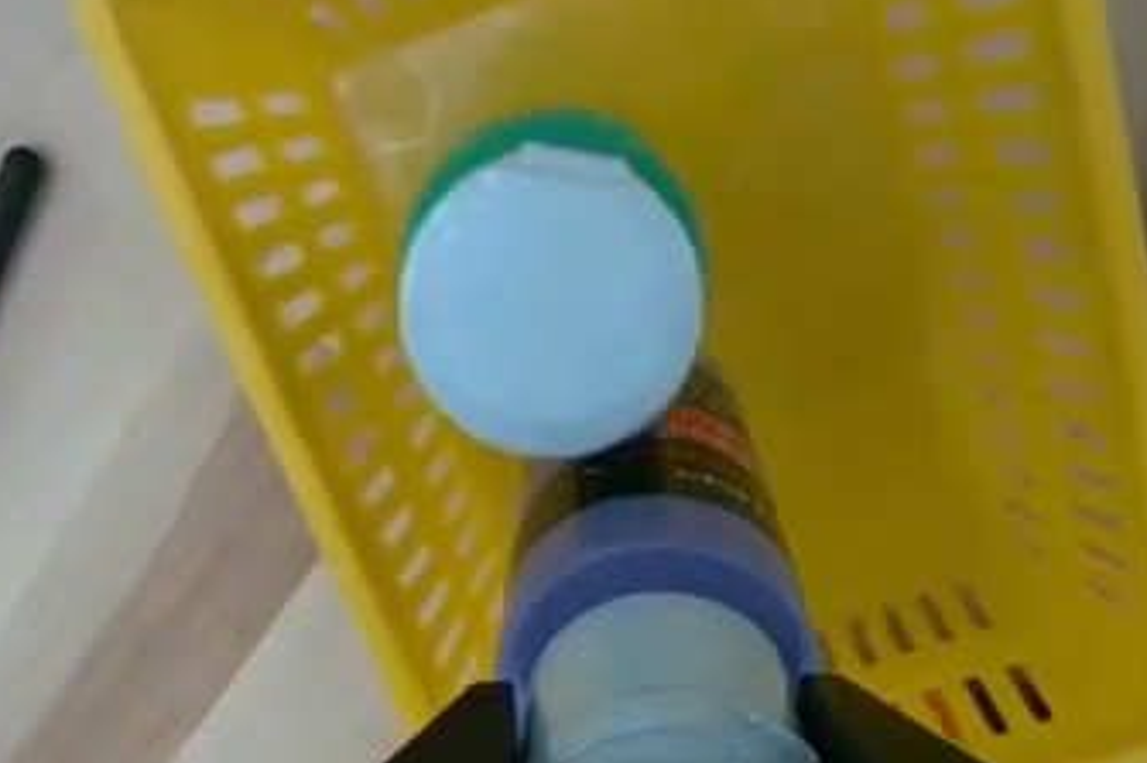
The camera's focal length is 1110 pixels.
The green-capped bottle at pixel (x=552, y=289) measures 2.7 centimeters across.
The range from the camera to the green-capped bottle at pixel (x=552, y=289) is 9.7 centimeters.
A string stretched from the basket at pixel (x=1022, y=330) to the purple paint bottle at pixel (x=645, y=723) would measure 10.7 centimeters.
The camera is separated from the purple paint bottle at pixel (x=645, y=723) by 9.0 centimeters.
